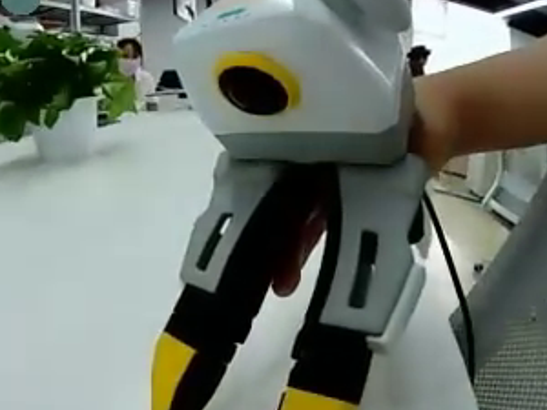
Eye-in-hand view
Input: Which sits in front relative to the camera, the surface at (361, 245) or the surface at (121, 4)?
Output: It looks like the surface at (361, 245) is nearer.
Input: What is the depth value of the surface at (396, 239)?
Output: It's 12.1cm away.
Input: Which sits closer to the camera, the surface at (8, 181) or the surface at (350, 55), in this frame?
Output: Going with the surface at (350, 55).
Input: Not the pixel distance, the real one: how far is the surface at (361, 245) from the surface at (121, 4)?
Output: approx 474.4cm
